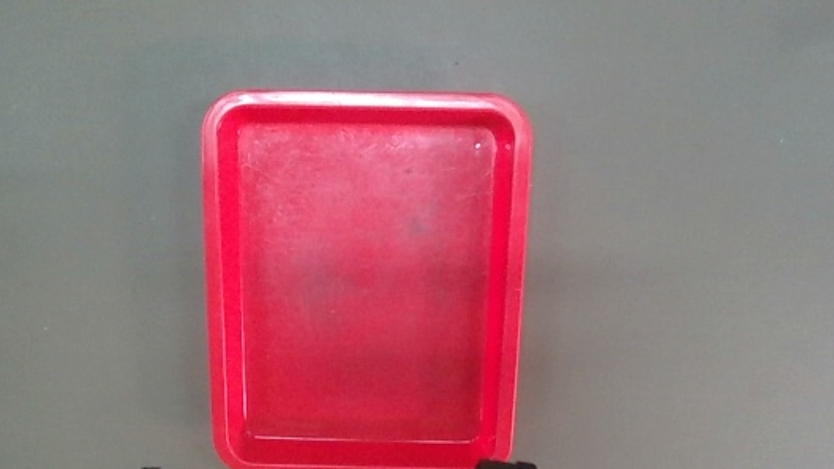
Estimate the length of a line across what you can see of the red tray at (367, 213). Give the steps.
Actual size ≈ 26.3 cm
Edge pixels: (207, 283), (519, 287)
Size in the image = √((519 - 207)² + (287 - 283)²) = 312 px
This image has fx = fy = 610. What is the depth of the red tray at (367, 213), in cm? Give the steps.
Depth = focal length × actual size / size in the image = 610 × 26.3 / 312 = 51.4 cm
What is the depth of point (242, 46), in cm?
50.3
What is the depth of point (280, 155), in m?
0.517
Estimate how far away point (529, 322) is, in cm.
54.4
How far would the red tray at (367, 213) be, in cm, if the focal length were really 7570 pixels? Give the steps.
Depth = focal length × actual size / size in the image = 7570 × 26.3 / 312 = 638.1 cm
